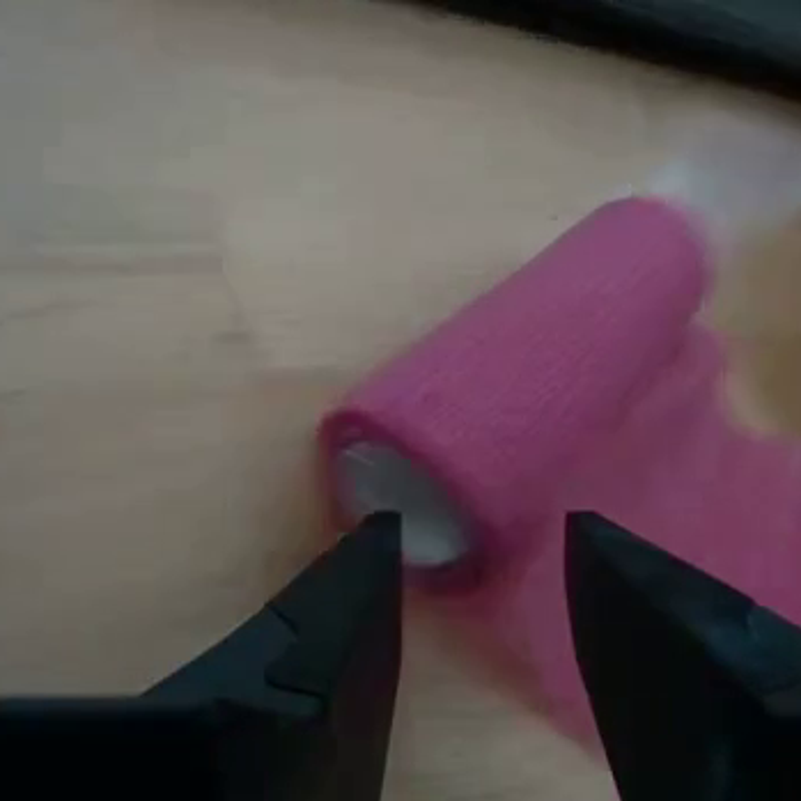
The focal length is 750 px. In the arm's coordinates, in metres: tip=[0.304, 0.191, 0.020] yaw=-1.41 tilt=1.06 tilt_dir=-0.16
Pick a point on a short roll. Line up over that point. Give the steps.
Short roll: pixel (524, 379)
Where the gripper would land: (438, 581)
Gap right in the image ≈ 0.008 m
Gap up in the image ≈ 0.032 m
Image right, in the arm's axes = (cos(yaw), sin(yaw)) = (cos(-1.41), sin(-1.41)) = (0.160, -0.987)
Image up, in the arm's axes = (-sin(yaw), cos(yaw)) = (0.987, 0.160)
Move = gap right × image right + gap up × image up = 0.008 × (0.160, -0.987) + 0.032 × (0.987, 0.160) = (0.033, -0.003) m
Target = tip + move = (0.304, 0.191) + (0.033, -0.003) = (0.337, 0.188) m
Length of the move = √(0.033² + (-0.003)²) = 0.033 m
Lined up before moving (within 0.02 m)? 0.033 ≥ 0.02, so no
